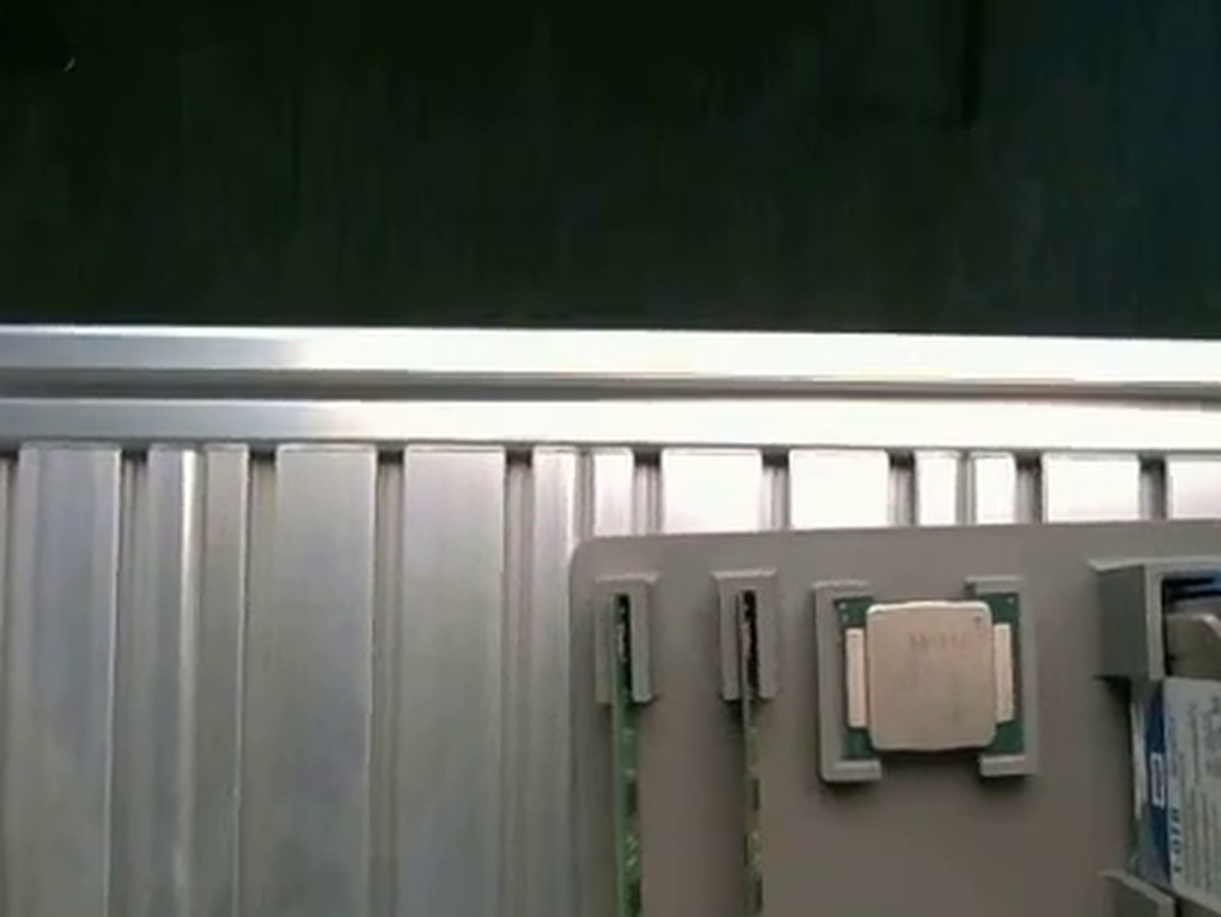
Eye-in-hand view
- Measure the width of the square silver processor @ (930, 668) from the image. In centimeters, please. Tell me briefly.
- A grasp on the square silver processor @ (930, 668) requires a jaw opening of about 4.8 centimeters.
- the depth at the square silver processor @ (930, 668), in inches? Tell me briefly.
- The camera sees the square silver processor @ (930, 668) at a depth of 13.5 inches.
